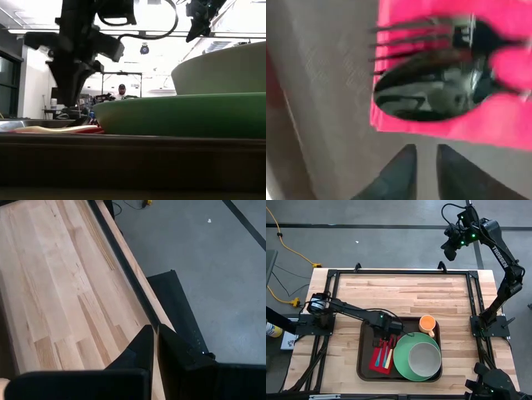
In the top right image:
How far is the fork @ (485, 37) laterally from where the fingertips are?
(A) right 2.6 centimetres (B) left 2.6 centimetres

A

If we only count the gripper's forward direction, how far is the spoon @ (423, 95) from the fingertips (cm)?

1.8 centimetres

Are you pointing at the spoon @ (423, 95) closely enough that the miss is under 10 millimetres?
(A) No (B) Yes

A

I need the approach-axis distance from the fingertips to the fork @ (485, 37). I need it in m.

0.026 metres

